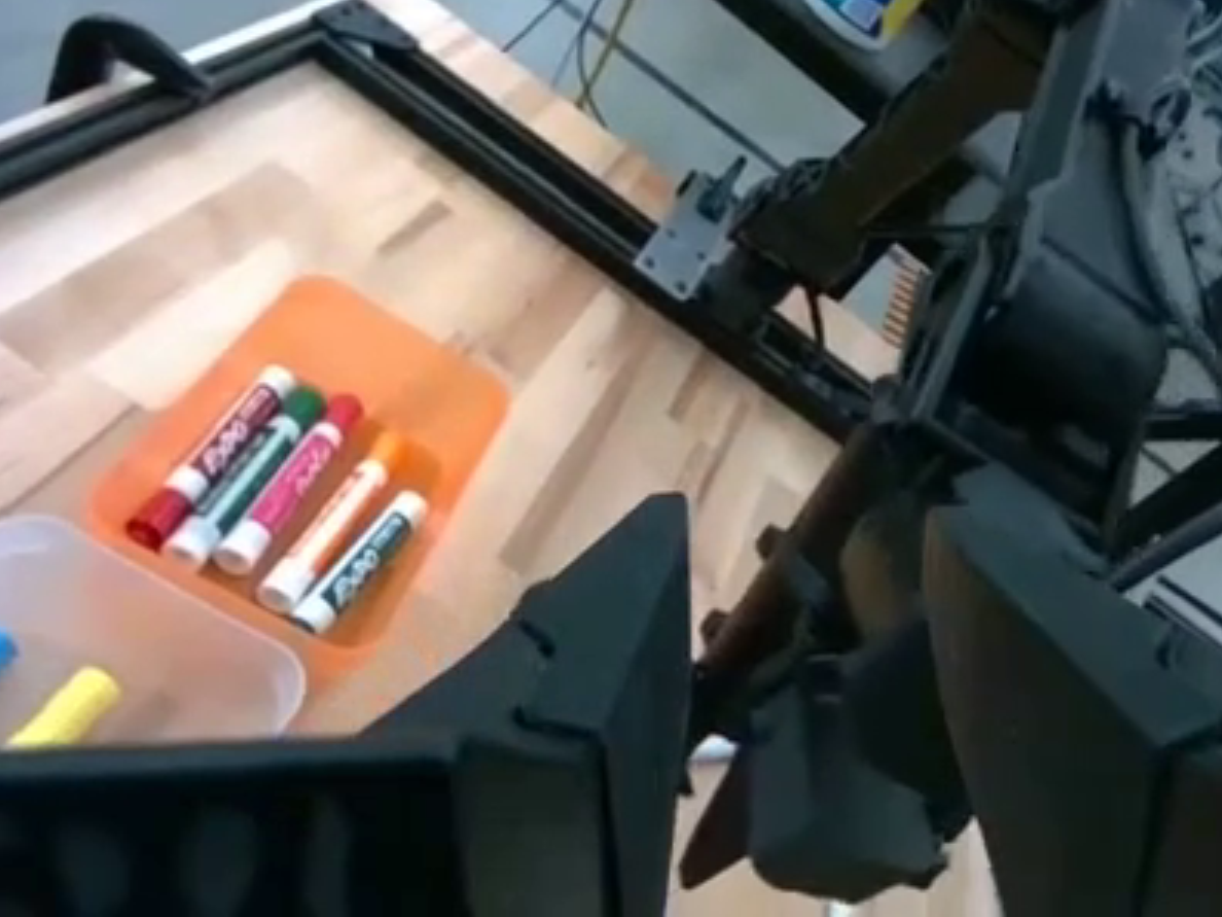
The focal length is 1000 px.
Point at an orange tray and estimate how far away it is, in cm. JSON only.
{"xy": [328, 331], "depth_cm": 52.8}
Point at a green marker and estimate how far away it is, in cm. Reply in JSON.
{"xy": [189, 544], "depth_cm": 43.8}
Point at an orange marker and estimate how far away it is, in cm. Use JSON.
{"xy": [313, 551], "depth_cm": 46.8}
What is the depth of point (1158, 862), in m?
0.061
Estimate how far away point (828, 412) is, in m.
0.785
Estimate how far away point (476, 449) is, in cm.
54.3
